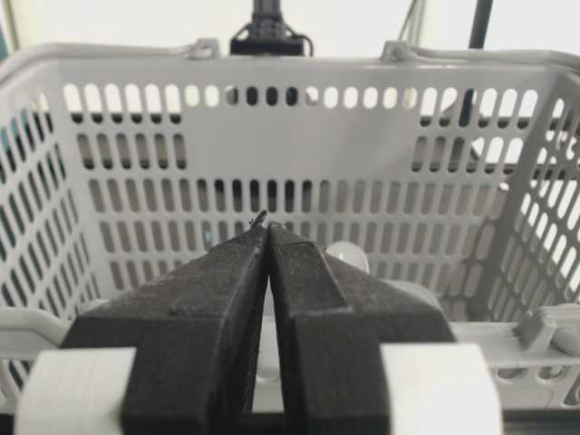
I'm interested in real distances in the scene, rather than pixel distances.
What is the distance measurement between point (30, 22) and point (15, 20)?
25 millimetres

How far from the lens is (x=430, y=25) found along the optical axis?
1074 mm

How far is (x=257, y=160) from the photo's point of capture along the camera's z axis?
45.3cm

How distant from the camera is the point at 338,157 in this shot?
454mm

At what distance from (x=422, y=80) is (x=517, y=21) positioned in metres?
0.849

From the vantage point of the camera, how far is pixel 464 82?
1.336 ft

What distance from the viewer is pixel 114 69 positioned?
0.394 m

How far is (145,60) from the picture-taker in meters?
0.391

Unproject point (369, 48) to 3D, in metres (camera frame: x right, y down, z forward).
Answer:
(0.169, -0.312, 1.087)

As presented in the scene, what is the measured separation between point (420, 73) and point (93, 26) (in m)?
0.794

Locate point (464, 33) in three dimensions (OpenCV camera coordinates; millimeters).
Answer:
(351, -343, 1090)

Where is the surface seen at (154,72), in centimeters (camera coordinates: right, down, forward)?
(-8.6, -9.7, 39.6)

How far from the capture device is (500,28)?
112.5 cm

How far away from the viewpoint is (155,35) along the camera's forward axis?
103.3 centimetres

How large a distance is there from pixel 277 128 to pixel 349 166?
66 millimetres

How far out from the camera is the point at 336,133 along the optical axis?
0.442 meters
